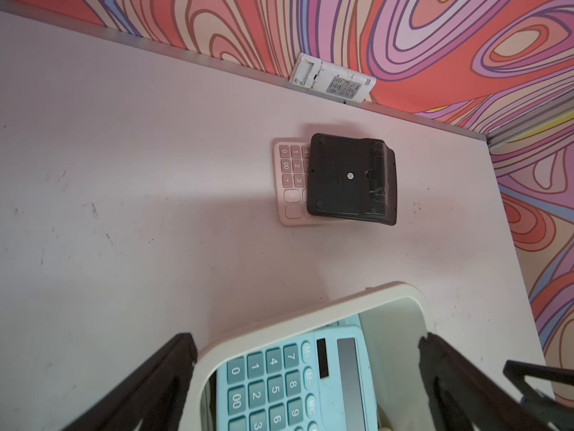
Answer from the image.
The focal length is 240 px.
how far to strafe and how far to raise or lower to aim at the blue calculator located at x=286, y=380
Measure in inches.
Correction is 0.6 in left and 5.6 in down.
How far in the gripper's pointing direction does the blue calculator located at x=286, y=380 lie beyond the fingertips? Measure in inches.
Something like 2.8 in.
